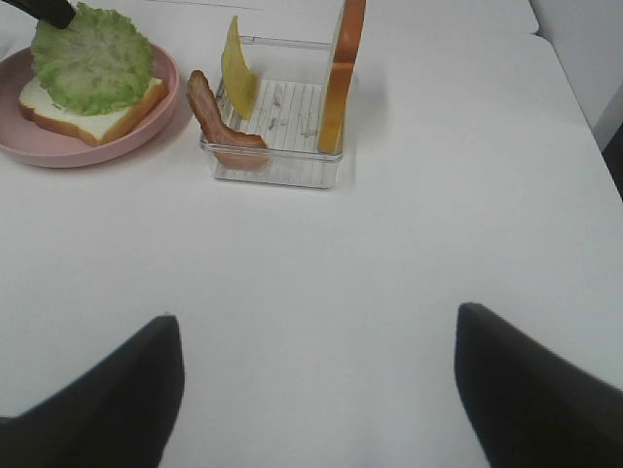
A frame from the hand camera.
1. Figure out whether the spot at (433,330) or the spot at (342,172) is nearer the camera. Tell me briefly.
Pretty sure it's the spot at (433,330).
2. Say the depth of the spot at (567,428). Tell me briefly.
The spot at (567,428) sits about 7.4 centimetres away.
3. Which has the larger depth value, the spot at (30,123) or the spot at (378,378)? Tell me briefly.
The spot at (30,123), it's more distant.
